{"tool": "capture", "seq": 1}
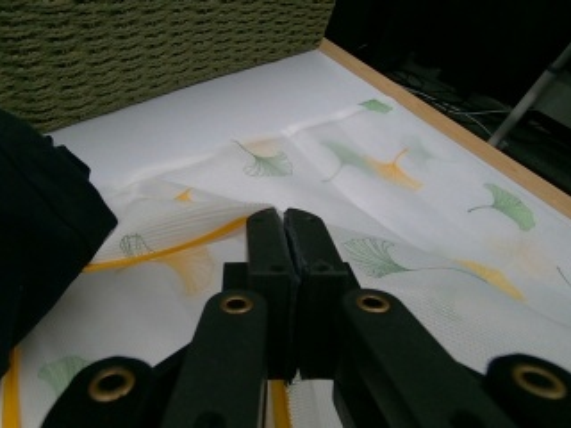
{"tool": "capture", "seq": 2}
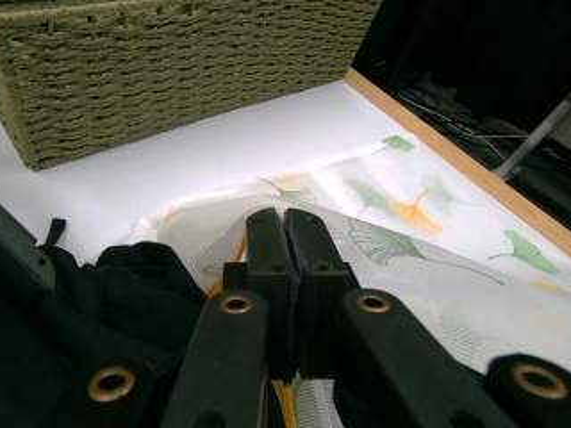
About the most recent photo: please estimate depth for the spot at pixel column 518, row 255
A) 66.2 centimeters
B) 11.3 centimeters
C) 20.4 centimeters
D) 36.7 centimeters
D

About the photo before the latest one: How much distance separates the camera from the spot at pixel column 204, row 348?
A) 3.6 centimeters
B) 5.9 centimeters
B

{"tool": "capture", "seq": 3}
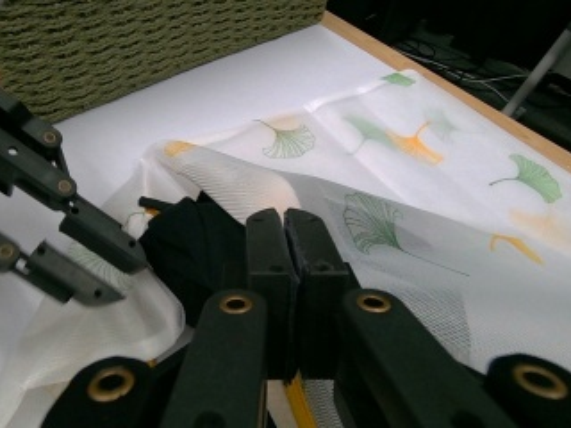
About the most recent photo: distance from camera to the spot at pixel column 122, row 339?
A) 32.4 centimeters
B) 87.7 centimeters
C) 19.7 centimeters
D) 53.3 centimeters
C

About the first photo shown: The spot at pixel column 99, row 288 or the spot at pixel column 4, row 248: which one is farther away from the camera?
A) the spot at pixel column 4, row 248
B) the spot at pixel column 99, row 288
B

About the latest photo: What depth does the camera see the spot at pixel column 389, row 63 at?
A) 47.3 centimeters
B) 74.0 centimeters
A

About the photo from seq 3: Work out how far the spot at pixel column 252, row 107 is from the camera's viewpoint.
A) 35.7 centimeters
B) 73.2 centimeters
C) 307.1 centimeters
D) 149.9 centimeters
A

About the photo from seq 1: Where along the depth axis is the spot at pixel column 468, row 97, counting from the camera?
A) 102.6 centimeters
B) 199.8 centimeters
B

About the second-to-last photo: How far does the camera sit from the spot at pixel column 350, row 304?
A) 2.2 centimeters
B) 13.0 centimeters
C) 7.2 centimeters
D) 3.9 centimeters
C

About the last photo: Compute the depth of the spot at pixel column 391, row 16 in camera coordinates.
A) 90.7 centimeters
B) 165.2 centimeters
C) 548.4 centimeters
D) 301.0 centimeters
B

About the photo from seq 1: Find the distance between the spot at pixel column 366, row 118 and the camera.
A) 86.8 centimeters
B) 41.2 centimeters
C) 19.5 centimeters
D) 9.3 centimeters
B

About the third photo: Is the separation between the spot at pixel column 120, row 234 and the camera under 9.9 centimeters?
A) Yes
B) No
B

